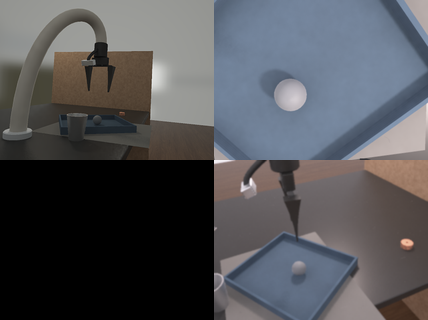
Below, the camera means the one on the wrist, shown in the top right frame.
The tray located at <315, 47>: how far above or below the gripper axis, as the wrist camera sees it in meters? Up 0.063m.
what's the side-to-side gap from the fingers to the tray located at <315, 47>
Report lengths in meters. Right 0.027m.
Find the gripper-frame vertical offset from the pointing axis to the ball located at <290, 94>. Report lengths in meters. Up 0.009m.
If the end effector travels 0.068m straight along where it's pointed, does it stop short of the tray located at <315, 47>? Yes.
By how much should the gripper move forward to bring its tips level with the ball located at <290, 94> in meters? 0.113m.
